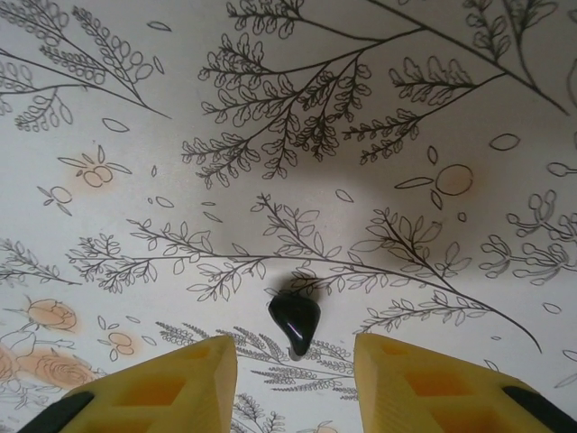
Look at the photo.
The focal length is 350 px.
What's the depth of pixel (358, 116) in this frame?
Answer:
About 8.2 cm.
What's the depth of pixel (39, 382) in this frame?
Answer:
About 15.9 cm.
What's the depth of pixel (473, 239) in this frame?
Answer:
About 9.8 cm.
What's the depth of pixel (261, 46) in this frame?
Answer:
About 7.6 cm.
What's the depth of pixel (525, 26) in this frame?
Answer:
About 7.0 cm.
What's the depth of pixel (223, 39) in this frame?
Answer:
About 7.5 cm.
